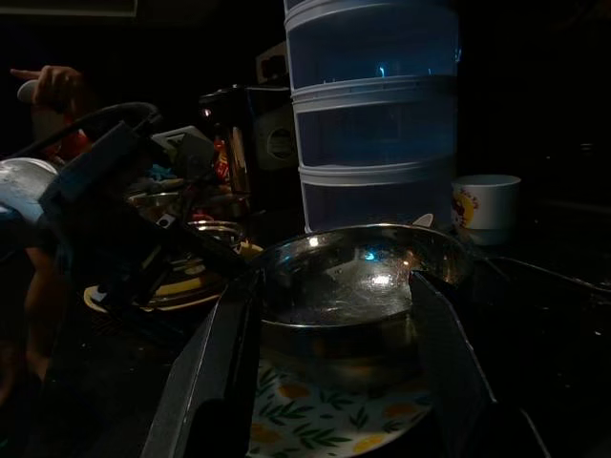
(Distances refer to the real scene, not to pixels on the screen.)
As the crow flies, pixel (329, 277) to pixel (267, 269) is 0.051 metres.
Pixel (200, 268) is at a depth of 0.426 metres.
The distance from pixel (487, 265) to pixel (200, 268) is 0.328 metres.
Checking pixel (487, 265) against pixel (267, 269), the farther from the camera turns out to be pixel (487, 265).
The range from the camera to pixel (146, 263) is 0.257 metres.
In the real scene, pixel (146, 263) and pixel (320, 336) are separated by 0.129 metres, point to point.
Given pixel (320, 336) and pixel (329, 277), the farther one from the lens is pixel (329, 277).
